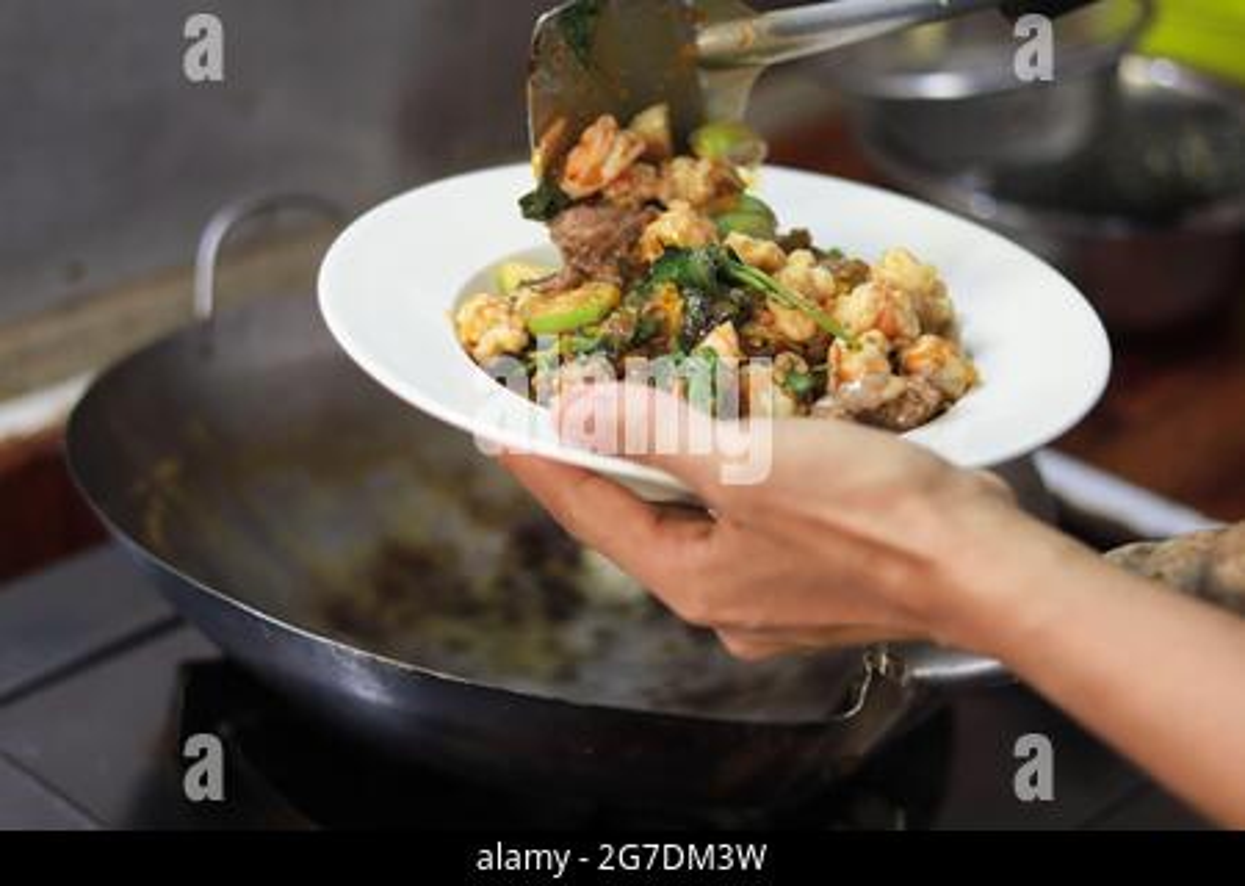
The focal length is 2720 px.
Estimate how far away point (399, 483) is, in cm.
108.8
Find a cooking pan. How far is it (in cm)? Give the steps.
Position in the image: (441, 585)
Edge pixels: (76, 411), (839, 776)
Apparent size = sqrt((839 - 76)^2 + (776 - 411)^2) = 846 px
Real size ≈ 31.8 cm
Distance from the camera = focal length * real size / apparent size = 2720 * 31.8 / 846 = 102.2 cm
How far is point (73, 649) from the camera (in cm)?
98.8
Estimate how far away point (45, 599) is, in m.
1.012
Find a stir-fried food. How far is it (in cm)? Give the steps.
Position in the image: (715, 292)
Edge pixels: (504, 264), (969, 364)
Apparent size = sqrt((969 - 504)^2 + (364 - 264)^2) = 476 px
Real size ≈ 14.8 cm
Distance from the camera = focal length * real size / apparent size = 2720 * 14.8 / 476 = 84.6 cm
